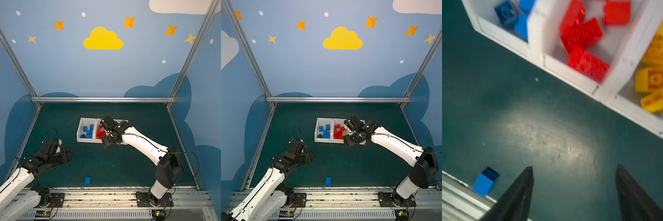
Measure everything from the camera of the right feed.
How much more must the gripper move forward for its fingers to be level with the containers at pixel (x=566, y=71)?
About 129 millimetres
